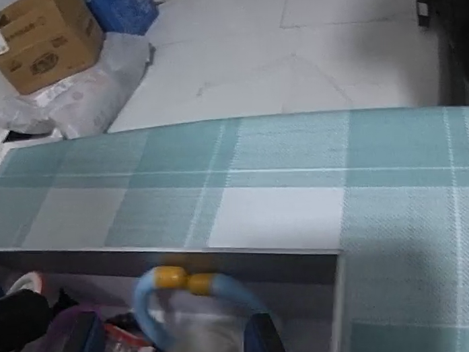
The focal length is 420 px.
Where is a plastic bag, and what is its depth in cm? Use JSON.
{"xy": [84, 102], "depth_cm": 98.0}
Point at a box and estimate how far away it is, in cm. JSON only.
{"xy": [47, 36], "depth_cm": 94.4}
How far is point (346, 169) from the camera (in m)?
0.21
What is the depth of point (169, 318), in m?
0.20
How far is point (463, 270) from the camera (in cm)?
15.4
